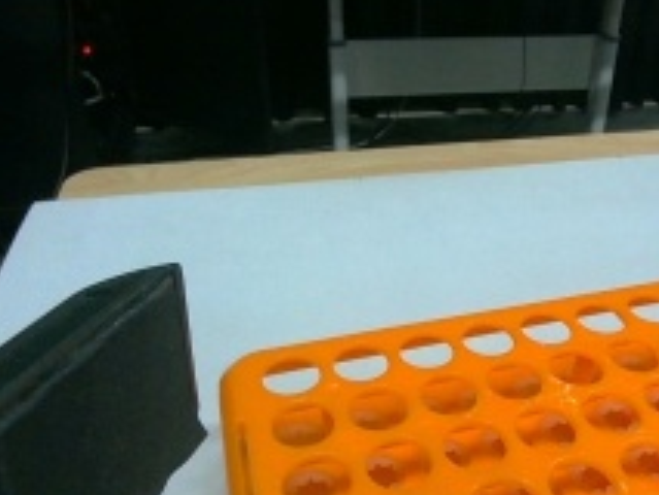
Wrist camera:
the orange tray at [542, 465] observed depth:
17.9 cm
the point at [434, 29] depth:
206.4 cm
Distance (the orange tray at [542, 465], the point at [205, 180]):
38.3 cm
the point at [270, 276] to the point at [434, 29] dist:
186.6 cm
camera-to-point at [205, 180] distance:
51.5 cm
camera-to-point at [499, 122] distance:
227.9 cm
the point at [539, 20] depth value:
211.6 cm
camera range to the point at [341, 388]:
21.4 cm
